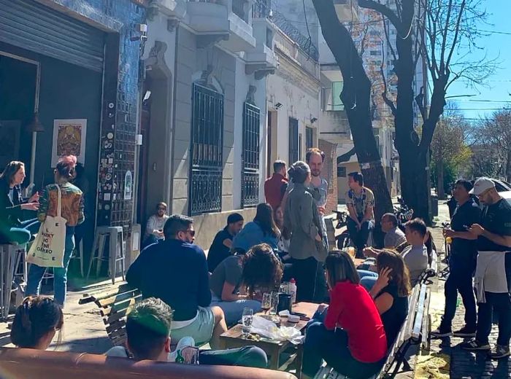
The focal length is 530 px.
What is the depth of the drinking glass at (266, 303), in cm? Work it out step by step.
Endpoints: (267, 292), (266, 312)
True size ~ 17.6 cm
Size in pixels = sqrt((267 - 266)**2 + (312 - 292)**2) = 20 px
Depth = focal length * true size / size in pixels = 530 * 17.6 / 20 = 466.4 cm
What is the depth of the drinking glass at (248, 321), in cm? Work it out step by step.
Endpoints: (248, 307), (244, 337)
True size ~ 22.4 cm
Size in pixels = sqrt((248 - 244)**2 + (337 - 307)**2) = 30 px
Depth = focal length * true size / size in pixels = 530 * 22.4 / 30 = 395.7 cm
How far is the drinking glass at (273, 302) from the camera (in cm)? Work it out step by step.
Endpoints: (274, 291), (273, 314)
True size ~ 19.8 cm
Size in pixels = sqrt((274 - 273)**2 + (314 - 291)**2) = 23 px
Depth = focal length * true size / size in pixels = 530 * 19.8 / 23 = 456.3 cm
